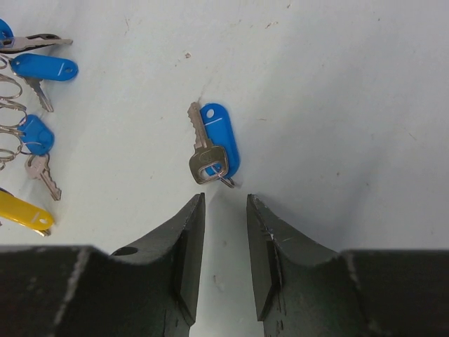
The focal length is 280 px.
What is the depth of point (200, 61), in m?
0.185
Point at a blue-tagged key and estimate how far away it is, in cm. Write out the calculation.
Position in the image: (38, 137)
Opposite edges: (26, 145), (46, 126)
Size in pixels = √((46 - 26)² + (145 - 126)²) = 28 px
Real size ≈ 2.1 cm
Distance from the camera = focal length · real size / size in pixels = 280 · 2.1 / 28 = 21.0 cm
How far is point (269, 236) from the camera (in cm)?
8.8
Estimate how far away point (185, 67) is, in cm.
18.9
